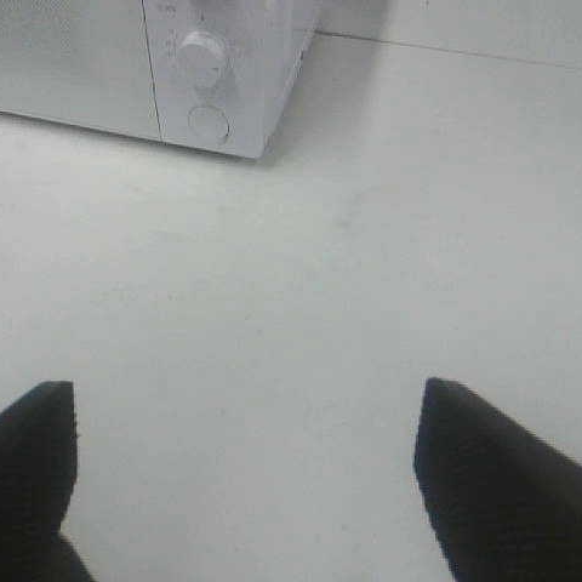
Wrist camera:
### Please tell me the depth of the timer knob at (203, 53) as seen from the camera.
43.7 cm.

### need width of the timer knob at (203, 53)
3.6 cm.

